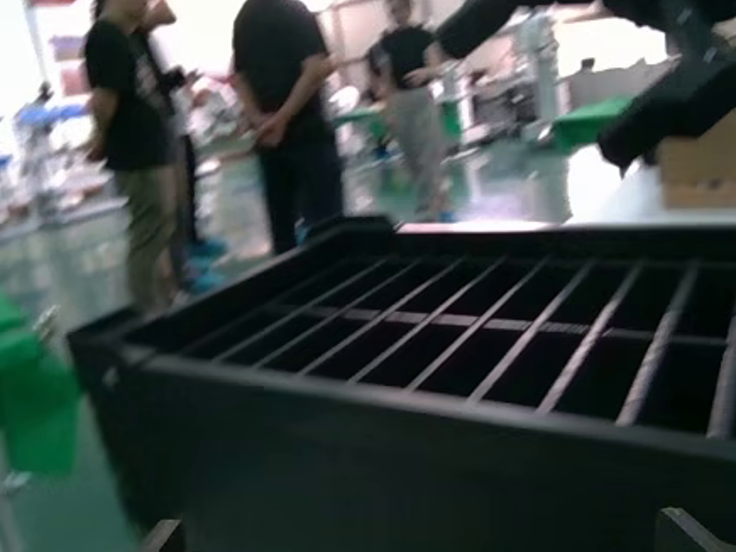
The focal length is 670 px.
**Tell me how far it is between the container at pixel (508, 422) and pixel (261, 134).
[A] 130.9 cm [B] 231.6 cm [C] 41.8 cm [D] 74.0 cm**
B

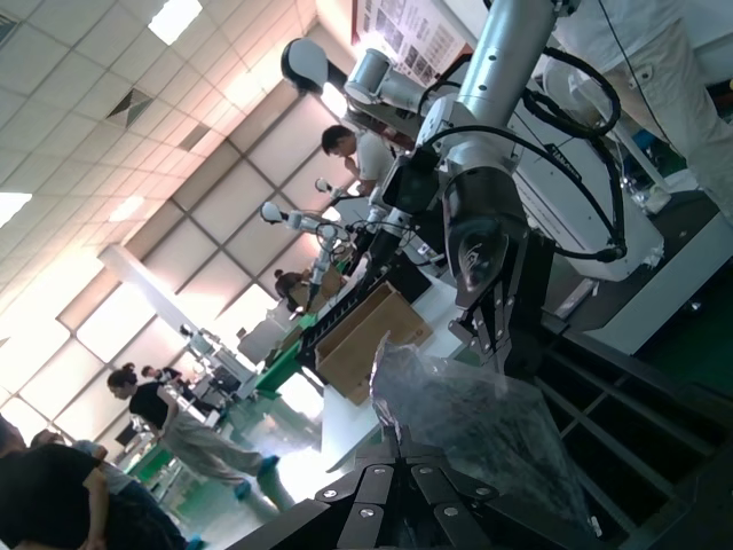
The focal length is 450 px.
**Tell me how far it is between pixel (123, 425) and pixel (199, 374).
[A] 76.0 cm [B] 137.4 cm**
B

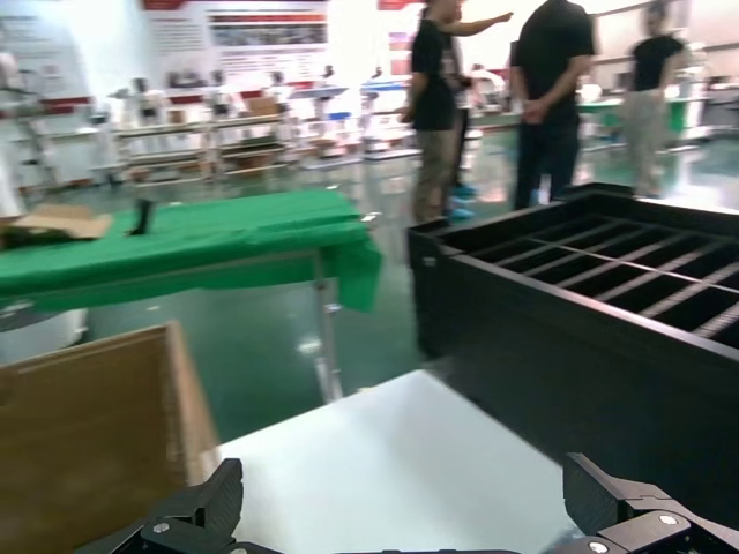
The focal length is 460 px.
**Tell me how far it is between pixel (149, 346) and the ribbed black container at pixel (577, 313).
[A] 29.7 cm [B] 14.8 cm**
A

